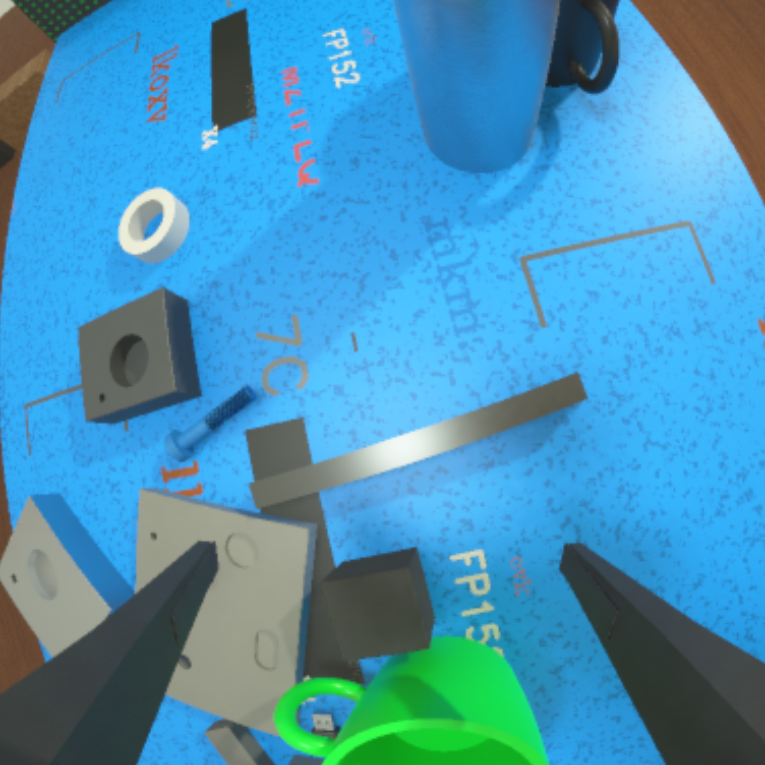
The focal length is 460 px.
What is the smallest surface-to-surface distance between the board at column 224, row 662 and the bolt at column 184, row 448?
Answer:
0.022 meters.
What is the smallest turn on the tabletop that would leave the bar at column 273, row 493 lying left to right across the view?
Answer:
18 degrees.
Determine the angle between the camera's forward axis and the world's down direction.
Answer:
12 degrees.
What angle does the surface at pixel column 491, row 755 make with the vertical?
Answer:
6 degrees.
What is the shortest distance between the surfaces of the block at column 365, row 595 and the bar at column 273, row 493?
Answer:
0.041 meters.
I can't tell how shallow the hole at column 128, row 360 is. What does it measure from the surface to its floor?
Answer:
0.015 meters.
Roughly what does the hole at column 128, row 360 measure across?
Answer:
0.032 meters.
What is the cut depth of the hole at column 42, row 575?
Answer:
0.008 meters.
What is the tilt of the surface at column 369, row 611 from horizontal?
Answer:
0 degrees.
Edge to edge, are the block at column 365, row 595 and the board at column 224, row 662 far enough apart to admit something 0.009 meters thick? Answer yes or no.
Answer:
Yes.
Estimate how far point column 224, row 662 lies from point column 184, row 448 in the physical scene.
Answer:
0.132 meters.
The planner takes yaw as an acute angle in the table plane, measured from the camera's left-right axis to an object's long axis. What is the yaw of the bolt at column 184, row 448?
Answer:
34 degrees.
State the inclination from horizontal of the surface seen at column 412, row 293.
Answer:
0 degrees.
